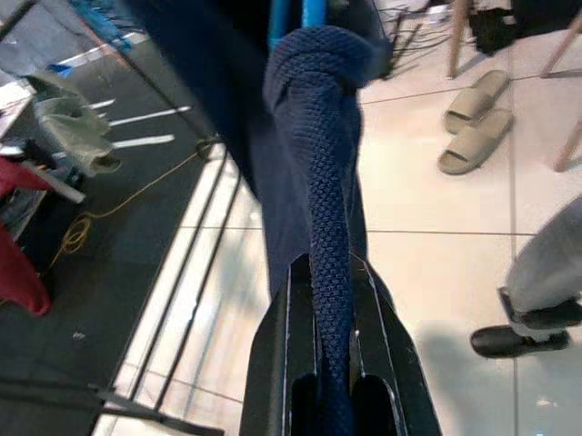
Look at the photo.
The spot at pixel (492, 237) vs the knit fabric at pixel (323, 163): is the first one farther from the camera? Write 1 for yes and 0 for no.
1

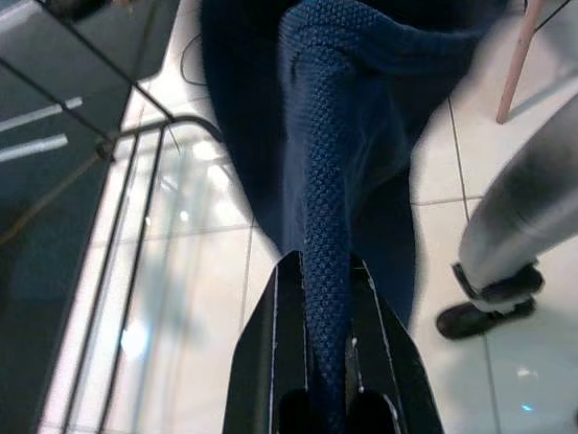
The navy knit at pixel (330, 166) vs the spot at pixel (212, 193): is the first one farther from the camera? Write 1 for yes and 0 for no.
0

